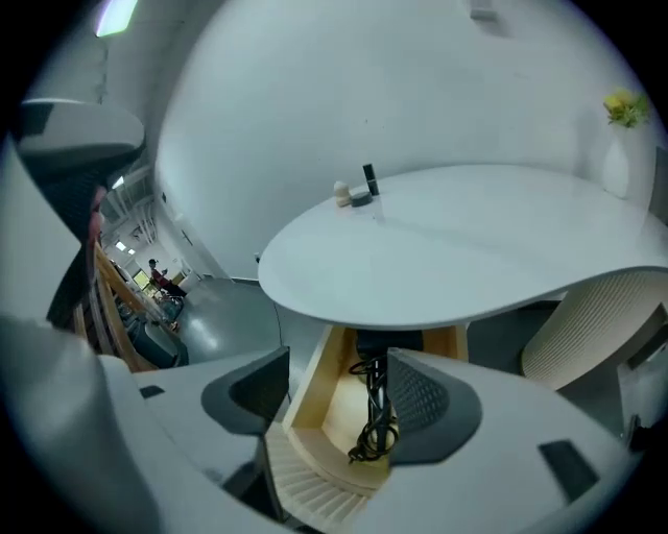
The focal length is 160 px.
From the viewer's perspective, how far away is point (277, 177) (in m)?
0.742

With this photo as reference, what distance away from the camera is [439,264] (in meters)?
0.123

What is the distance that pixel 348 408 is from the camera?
8.53 inches

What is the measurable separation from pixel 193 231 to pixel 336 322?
107.41 inches

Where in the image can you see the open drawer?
(310, 396)

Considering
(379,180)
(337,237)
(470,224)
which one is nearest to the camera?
(470,224)

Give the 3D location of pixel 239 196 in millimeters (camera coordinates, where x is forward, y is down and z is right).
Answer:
(953, -524, -678)

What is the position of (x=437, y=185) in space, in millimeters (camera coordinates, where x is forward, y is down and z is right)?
(288, -190, 227)

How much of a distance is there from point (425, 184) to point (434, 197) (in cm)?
11.8

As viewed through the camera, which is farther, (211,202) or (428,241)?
(211,202)

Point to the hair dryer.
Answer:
[392, 341]

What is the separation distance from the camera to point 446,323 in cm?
8.9

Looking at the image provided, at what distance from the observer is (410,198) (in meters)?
0.269

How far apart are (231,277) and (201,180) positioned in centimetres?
163.0

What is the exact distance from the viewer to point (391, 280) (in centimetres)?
13.0

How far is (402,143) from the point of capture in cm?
44.3

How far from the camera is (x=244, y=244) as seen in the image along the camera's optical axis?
4.443 feet

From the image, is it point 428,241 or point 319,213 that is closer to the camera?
point 428,241

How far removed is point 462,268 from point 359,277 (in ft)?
0.299
